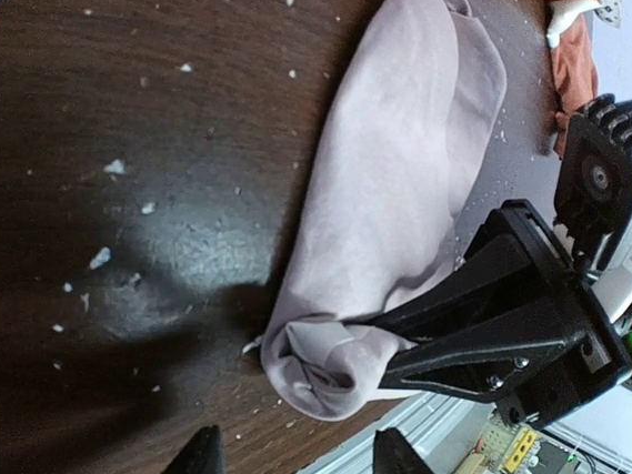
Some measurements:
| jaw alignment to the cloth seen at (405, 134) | 0.03 m to the right / 0.07 m up |
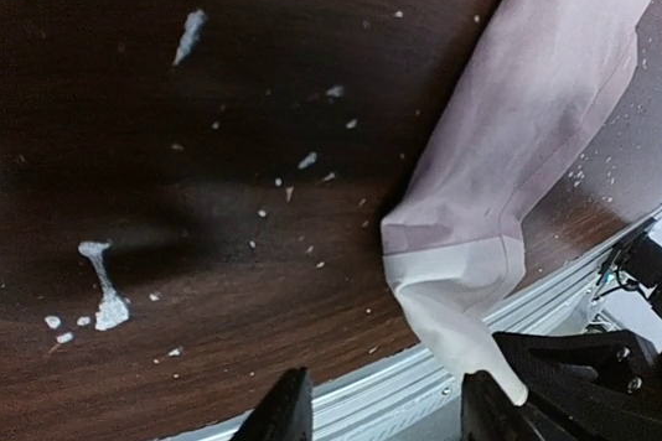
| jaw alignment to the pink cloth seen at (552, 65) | 0.06 m to the right / 0.06 m up |
